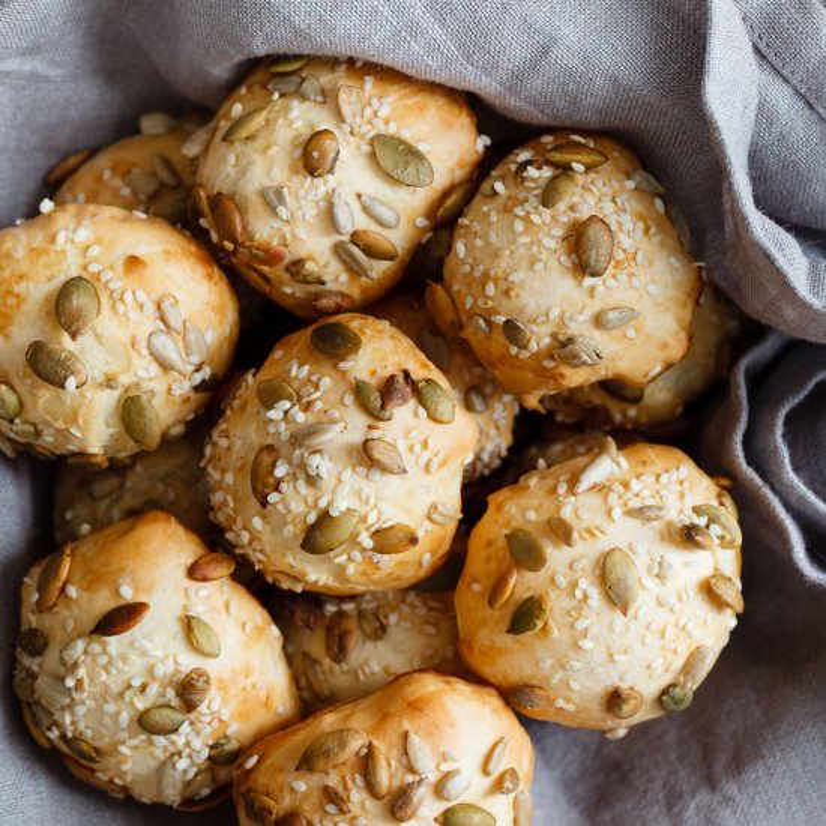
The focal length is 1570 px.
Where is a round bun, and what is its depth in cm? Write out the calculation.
Position in the image: (147, 661)
Opposite edges: (60, 550), (232, 772)
Size in the image = sqrt((232 - 60)^2 + (772 - 550)^2) = 281 px
Physical size: about 5.8 cm
Distance = focal length * physical size / size in the image = 1570 * 5.8 / 281 = 32.4 cm
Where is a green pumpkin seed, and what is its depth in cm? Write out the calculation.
Position in the image: (403, 161)
Opposite edges: (373, 138), (431, 182)
Size in the image = sqrt((431 - 373)^2 + (182 - 138)^2) = 73 px
Physical size: about 1.5 cm
Distance = focal length * physical size / size in the image = 1570 * 1.5 / 73 = 32.3 cm
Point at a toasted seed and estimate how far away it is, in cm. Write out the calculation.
Position in the image: (331, 750)
Opposite edges: (296, 766), (364, 733)
Size in the image = sqrt((364 - 296)^2 + (766 - 733)^2) = 76 px
Physical size: about 1.5 cm
Distance = focal length * physical size / size in the image = 1570 * 1.5 / 76 = 31.0 cm
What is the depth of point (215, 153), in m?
0.33
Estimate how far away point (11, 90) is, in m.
0.34
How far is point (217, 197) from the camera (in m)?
0.32
